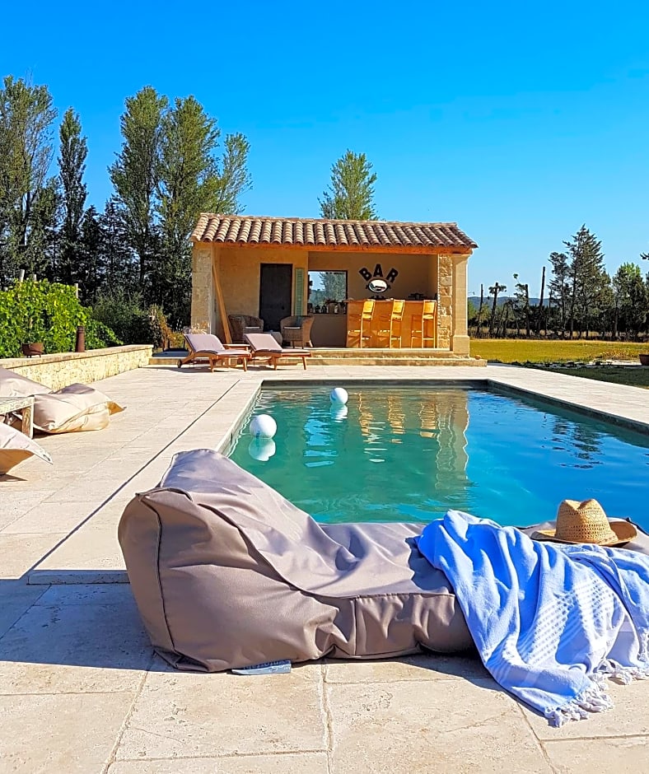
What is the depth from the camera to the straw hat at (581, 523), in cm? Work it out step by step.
Edges: (538, 530), (634, 538)
Actual size across the view ≈ 37.3 cm
Size in the image = √((634 - 538)² + (538 - 530)²) = 96 px
Focal length ≈ 720 px
Distance = focal length · actual size / size in the image = 720 · 37.3 / 96 = 279.7 cm
